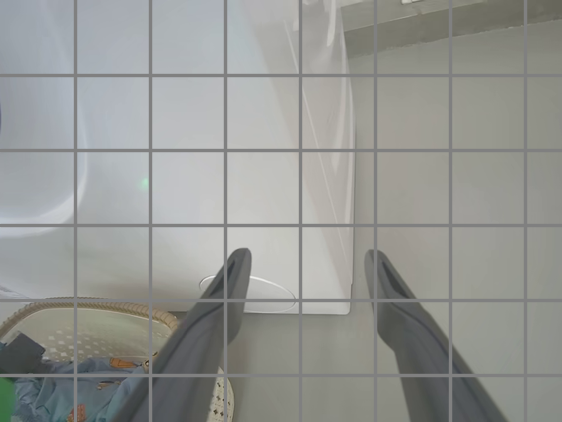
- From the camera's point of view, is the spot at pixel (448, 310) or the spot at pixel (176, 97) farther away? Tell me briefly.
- Looks like the spot at pixel (448, 310).
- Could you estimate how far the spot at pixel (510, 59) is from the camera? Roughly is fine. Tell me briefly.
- 26 inches or so.
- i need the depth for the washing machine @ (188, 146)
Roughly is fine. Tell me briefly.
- The camera is 7 inches from the washing machine @ (188, 146).
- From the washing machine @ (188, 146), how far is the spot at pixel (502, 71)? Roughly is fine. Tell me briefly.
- roughly 31 inches
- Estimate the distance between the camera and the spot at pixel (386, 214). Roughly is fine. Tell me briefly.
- Roughly 19 inches.
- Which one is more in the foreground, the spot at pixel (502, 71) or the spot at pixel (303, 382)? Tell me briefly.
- The spot at pixel (303, 382), by the look of it.
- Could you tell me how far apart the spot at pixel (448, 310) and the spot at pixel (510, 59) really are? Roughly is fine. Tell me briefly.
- Straight line: 26 inches.
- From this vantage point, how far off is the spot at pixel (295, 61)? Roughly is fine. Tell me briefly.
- About 6 inches.
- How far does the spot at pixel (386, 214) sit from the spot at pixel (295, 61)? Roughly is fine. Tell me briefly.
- That's roughly 15 inches.
